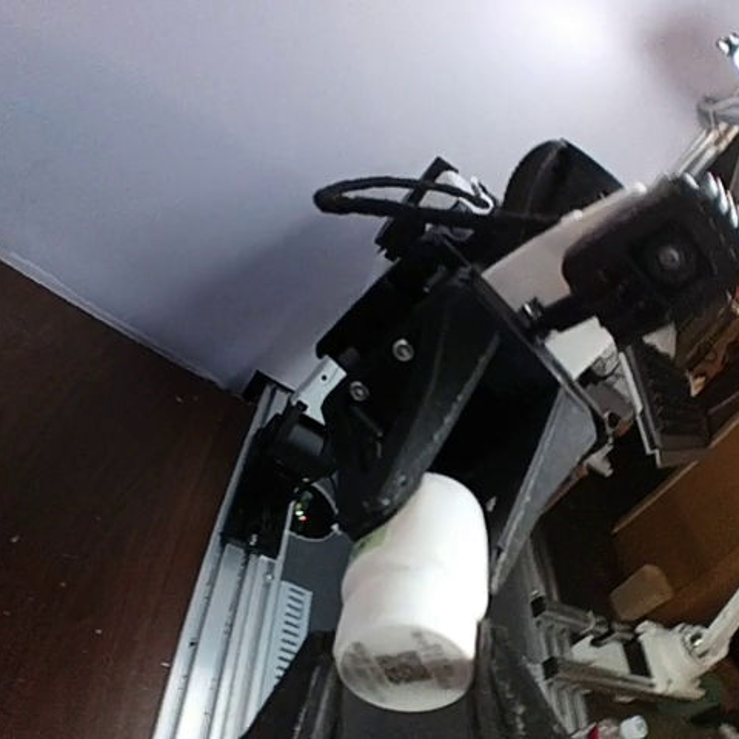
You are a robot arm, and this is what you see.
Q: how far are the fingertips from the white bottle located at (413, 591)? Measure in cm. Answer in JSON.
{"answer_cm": 1.9}
